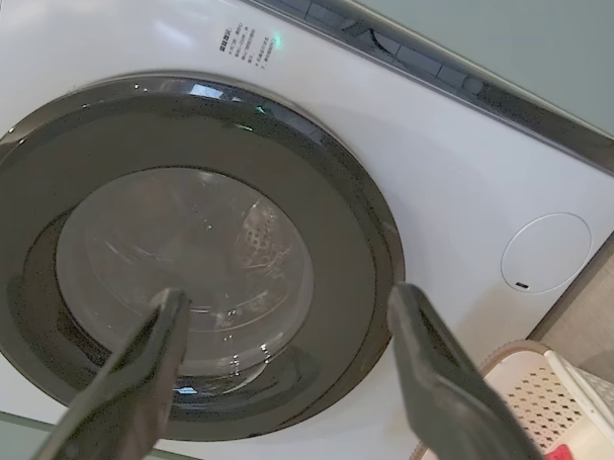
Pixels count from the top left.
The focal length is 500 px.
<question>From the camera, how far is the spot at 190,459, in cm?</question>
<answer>about 73.0 centimeters</answer>
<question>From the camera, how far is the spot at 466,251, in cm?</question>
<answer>about 60.0 centimeters</answer>
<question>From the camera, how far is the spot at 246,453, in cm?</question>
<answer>about 73.3 centimeters</answer>
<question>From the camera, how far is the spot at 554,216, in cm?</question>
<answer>about 59.3 centimeters</answer>
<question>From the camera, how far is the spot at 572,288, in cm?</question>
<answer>about 67.7 centimeters</answer>
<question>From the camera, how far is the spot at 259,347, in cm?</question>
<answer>about 65.7 centimeters</answer>
